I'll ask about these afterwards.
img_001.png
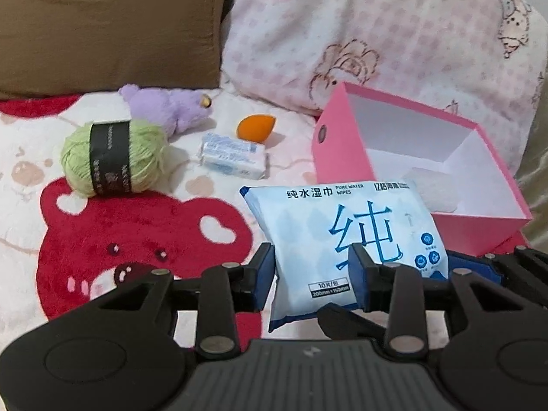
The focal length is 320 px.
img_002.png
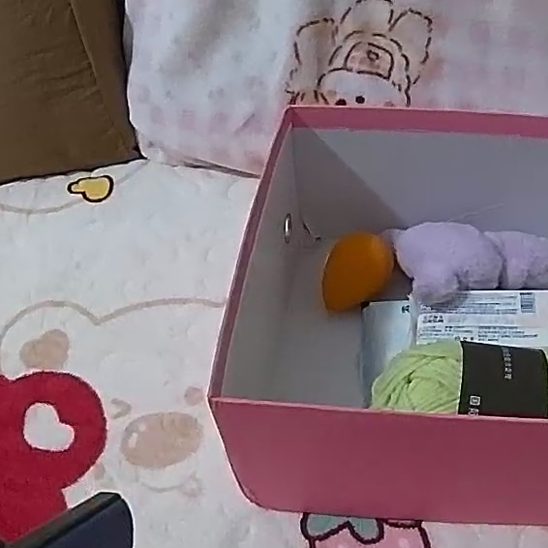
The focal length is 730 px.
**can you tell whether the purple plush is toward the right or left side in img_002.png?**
right

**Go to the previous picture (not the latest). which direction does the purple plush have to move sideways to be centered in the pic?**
right

